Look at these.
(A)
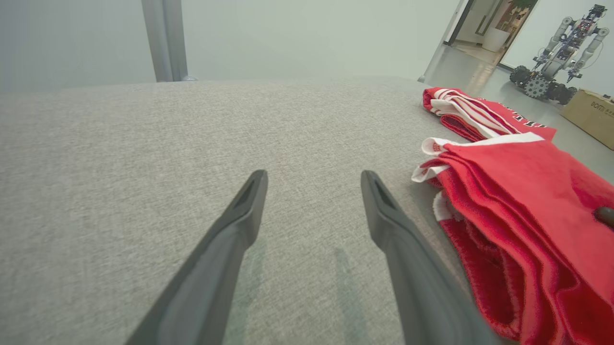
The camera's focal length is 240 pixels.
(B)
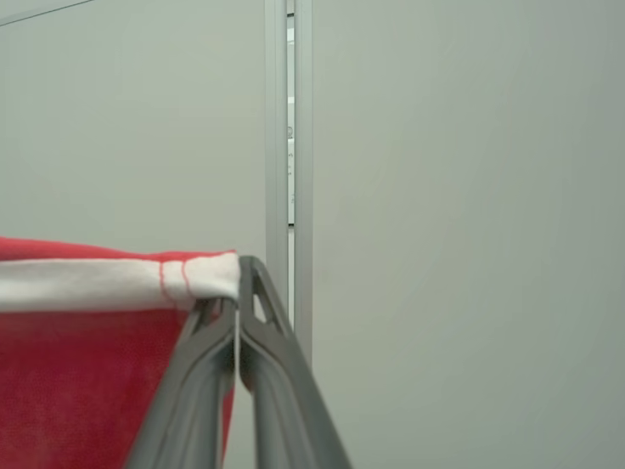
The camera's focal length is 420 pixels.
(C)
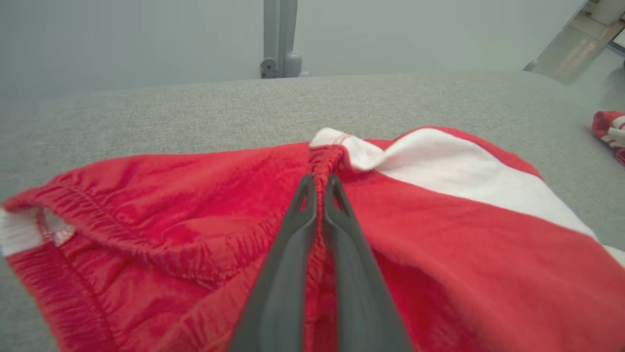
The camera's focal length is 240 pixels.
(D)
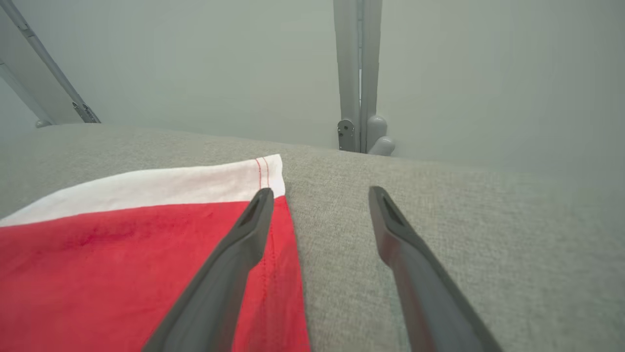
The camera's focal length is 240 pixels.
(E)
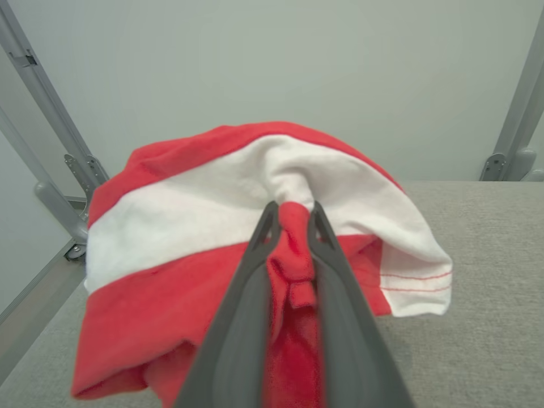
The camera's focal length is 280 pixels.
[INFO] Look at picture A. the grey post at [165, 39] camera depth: 45.3 centimetres
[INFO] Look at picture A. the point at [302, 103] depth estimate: 26.7 centimetres
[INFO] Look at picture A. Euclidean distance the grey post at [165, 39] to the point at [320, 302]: 54.7 centimetres
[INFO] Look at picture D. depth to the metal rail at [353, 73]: 40.3 centimetres
